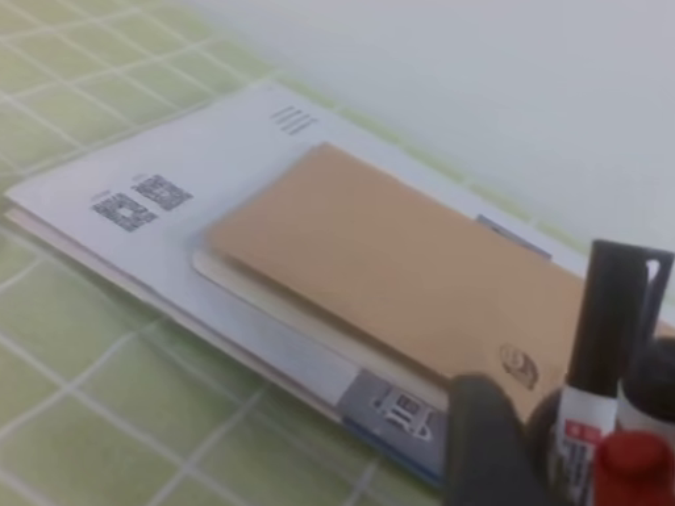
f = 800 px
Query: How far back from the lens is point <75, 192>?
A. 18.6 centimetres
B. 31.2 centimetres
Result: B
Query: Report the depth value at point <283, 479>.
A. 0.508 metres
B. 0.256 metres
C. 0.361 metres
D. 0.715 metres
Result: B
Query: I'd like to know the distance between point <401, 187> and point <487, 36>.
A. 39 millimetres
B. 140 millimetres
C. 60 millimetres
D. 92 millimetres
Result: B
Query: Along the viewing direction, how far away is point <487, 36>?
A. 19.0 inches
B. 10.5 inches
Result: A
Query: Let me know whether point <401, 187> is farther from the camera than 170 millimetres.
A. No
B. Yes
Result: B
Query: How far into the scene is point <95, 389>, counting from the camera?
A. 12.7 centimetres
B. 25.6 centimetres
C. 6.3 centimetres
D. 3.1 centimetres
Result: B
